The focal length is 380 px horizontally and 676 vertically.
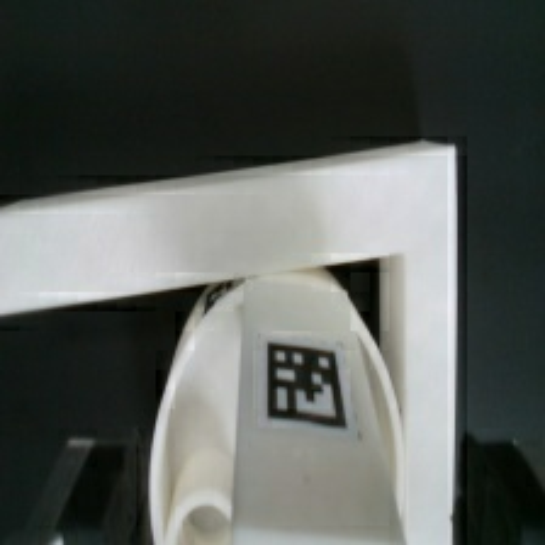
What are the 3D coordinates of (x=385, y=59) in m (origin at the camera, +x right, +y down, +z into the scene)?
(0.046, -0.050, 0.163)

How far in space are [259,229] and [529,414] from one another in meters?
0.148

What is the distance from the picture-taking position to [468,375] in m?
0.184

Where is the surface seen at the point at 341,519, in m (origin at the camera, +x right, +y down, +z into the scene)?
(0.013, 0.028, 0.077)

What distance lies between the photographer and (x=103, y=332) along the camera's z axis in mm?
169

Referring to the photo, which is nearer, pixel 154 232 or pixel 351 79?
pixel 154 232

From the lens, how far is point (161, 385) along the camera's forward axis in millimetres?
174

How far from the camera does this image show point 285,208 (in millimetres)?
137

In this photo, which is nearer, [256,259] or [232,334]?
[256,259]

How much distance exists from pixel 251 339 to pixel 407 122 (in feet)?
0.318

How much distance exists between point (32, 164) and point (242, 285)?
9.4 cm

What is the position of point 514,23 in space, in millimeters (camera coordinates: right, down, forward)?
(102, -59, 165)

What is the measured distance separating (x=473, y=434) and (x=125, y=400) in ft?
0.541

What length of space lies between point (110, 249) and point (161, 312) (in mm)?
39

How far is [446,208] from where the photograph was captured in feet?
0.467

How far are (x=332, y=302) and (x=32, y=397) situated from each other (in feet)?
0.445

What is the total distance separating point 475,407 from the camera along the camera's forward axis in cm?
18.6

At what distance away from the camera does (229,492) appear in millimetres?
154

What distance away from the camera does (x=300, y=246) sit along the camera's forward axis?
0.139 m

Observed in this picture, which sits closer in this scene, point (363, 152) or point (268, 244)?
point (268, 244)

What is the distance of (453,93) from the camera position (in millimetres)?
167
